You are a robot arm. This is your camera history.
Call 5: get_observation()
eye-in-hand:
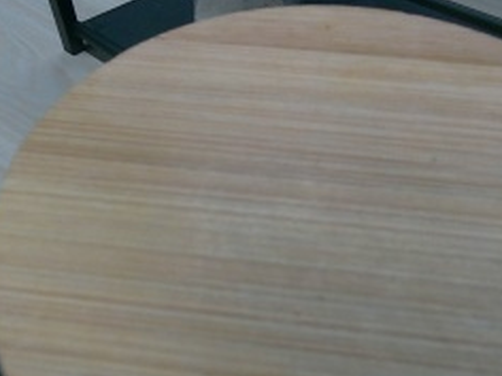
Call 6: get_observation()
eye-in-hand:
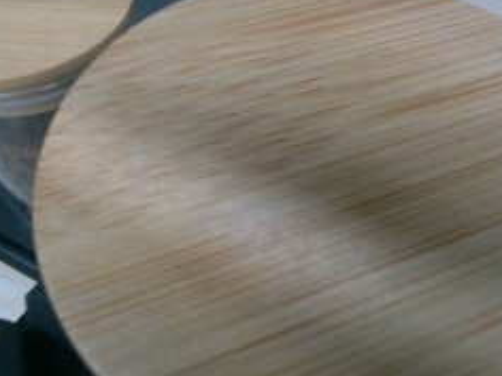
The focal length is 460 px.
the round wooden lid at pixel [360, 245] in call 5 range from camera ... 5.3 cm
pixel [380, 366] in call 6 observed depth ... 5.3 cm
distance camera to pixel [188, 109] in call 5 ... 6.6 cm
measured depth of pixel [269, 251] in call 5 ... 5.3 cm
